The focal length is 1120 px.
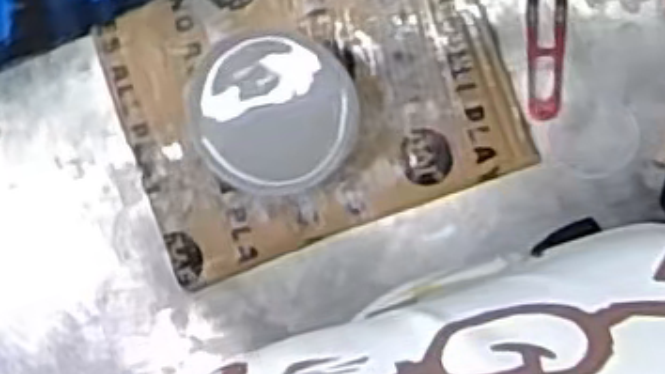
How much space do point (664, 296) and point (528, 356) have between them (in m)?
0.048

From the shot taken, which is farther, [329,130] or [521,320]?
[329,130]

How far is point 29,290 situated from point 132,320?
0.237 feet

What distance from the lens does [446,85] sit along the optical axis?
67.4cm

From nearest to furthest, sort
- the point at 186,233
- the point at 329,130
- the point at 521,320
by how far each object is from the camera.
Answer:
the point at 521,320
the point at 329,130
the point at 186,233

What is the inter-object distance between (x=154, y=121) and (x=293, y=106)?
113mm

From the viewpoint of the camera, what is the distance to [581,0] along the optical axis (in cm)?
67.8

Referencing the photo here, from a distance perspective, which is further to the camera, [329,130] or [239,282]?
[239,282]

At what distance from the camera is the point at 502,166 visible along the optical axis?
679 millimetres

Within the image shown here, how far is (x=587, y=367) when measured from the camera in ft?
1.052

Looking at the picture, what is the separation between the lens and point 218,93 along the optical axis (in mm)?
621

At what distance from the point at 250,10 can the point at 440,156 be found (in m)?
0.148

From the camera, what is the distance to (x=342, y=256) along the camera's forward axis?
69.9 centimetres

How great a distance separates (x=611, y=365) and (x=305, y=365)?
9.0 cm

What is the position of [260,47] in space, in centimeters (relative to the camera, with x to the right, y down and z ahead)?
(-4.1, -7.9, 63.3)

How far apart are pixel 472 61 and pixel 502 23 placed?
0.030 metres

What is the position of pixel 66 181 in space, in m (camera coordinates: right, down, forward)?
(-0.172, -0.003, 0.716)

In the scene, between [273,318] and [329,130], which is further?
[273,318]

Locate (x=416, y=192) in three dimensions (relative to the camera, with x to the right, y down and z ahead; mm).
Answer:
(51, 3, 688)

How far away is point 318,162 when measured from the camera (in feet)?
2.085

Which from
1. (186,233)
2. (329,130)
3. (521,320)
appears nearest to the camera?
(521,320)

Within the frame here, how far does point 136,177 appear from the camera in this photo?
706 millimetres

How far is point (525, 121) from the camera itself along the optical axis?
678 millimetres
